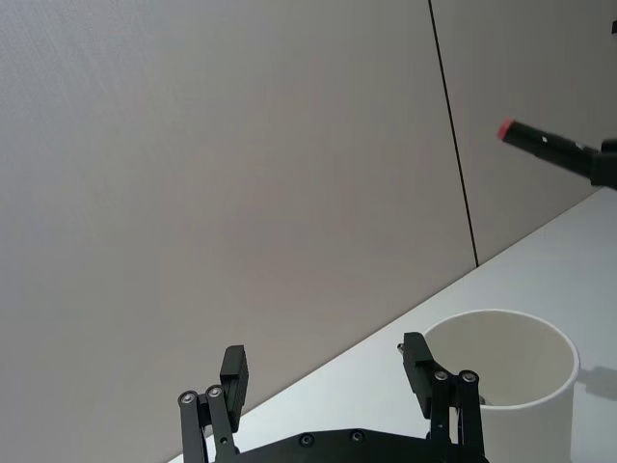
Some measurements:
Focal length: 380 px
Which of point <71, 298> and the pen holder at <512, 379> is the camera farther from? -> Looks like point <71, 298>.
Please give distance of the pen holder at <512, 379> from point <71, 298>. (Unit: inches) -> That's roughly 13.3 in.
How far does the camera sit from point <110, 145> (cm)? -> About 30.6 cm.
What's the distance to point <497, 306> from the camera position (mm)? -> Roughly 456 mm from the viewpoint.
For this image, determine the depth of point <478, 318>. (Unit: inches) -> 10.3 in.
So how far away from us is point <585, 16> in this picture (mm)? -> That's 578 mm.
